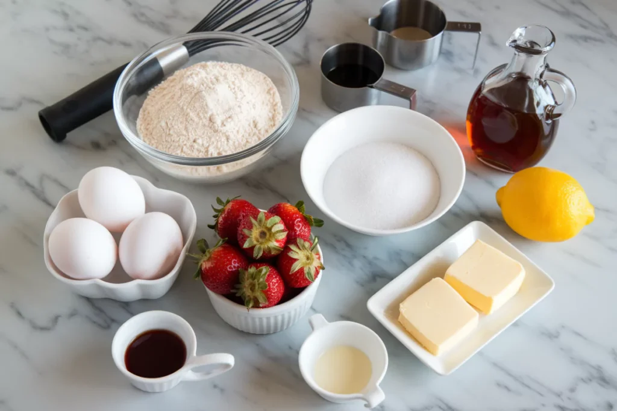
**Question:** Edge to edge, how wide is the white ceramic bowl @ [390, 132] in cm? Tell me briefly.
**Answer:** Probably around 13.7 cm.

**Question:** Give an estimate of the overall length of the glass syrup bottle. In cm, please. Answer in a sentence.
**Answer:** It comes to about 12.4 cm.

**Question:** What does the white bowl of sugar @ [382, 169] measure across in cm? Tell me briefly.
**Answer:** Around 13.6 cm, I'd say.

**Question:** The glass mixing bowl @ [178, 61] — how wide is it in reality in cm? Answer in a sentence.
**Answer:** I'd put it at 16.7 cm.

**Question:** what depth is the glass mixing bowl @ [178, 61] at
In cm, please. Answer in a sentence.
**Answer:** The glass mixing bowl @ [178, 61] sits about 83.1 cm away.

